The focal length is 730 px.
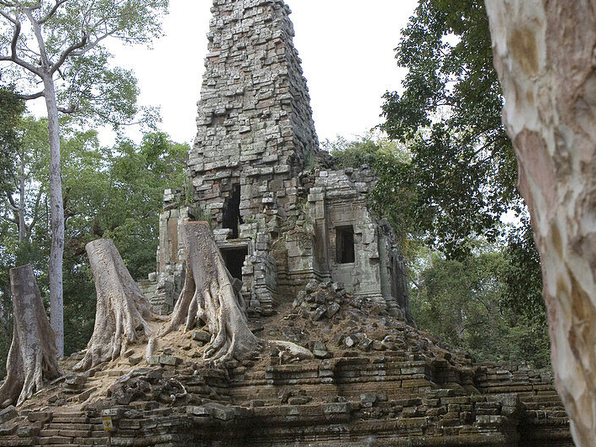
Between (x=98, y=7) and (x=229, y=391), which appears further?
(x=98, y=7)

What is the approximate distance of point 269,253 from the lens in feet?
49.6

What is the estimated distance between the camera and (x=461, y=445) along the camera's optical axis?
8509mm

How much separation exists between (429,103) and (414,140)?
1.07 metres

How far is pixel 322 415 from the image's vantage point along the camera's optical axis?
944 centimetres

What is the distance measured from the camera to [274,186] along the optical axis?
16.1m

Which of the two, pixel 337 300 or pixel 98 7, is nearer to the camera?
pixel 337 300

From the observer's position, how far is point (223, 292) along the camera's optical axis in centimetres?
1225

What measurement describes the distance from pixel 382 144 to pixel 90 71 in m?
10.7

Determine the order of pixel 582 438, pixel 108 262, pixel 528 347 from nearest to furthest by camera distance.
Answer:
1. pixel 582 438
2. pixel 108 262
3. pixel 528 347

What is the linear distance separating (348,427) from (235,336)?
2.93 metres

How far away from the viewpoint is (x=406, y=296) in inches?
654

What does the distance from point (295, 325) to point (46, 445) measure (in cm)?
501

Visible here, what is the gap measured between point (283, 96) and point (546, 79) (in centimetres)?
1495

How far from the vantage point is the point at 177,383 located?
10112mm

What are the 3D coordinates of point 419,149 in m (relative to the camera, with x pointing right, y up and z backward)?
(1.78, 1.08, -10.73)

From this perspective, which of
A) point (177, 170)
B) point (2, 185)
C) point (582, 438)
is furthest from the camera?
point (177, 170)

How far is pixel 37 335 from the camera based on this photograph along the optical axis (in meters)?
11.5

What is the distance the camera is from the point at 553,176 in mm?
1720

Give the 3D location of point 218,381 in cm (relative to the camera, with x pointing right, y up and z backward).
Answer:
(-116, -228, -1066)

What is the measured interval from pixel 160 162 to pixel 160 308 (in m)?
14.5

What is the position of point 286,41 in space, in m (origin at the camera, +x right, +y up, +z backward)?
(-0.28, 4.26, -16.97)
